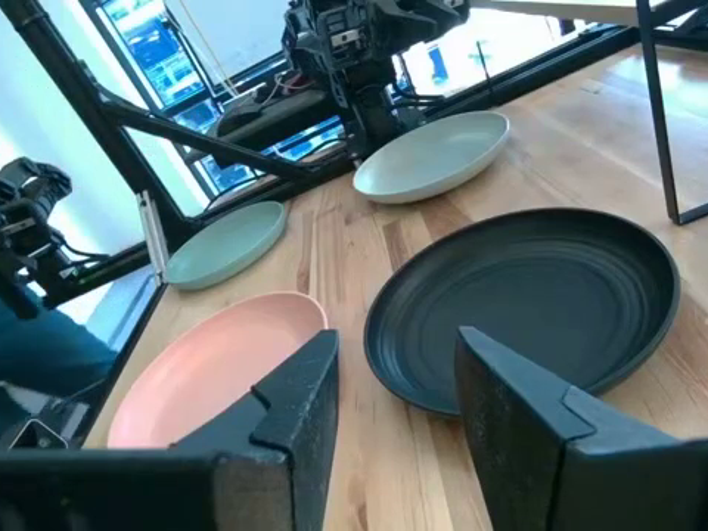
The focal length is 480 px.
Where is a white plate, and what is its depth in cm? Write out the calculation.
Location: (427, 162)
Endpoints: (357, 189), (509, 129)
Span in the image = √((509 − 357)² + (189 − 129)²) = 163 px
Physical span ≈ 18.9 cm
Depth = focal length × physical span ÷ span in the image = 480 × 18.9 ÷ 163 = 55.7 cm
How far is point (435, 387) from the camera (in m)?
0.305
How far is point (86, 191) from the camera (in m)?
3.299
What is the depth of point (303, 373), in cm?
8.0
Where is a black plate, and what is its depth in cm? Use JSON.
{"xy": [555, 278], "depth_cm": 33.8}
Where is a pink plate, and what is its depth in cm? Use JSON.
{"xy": [207, 369], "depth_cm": 44.9}
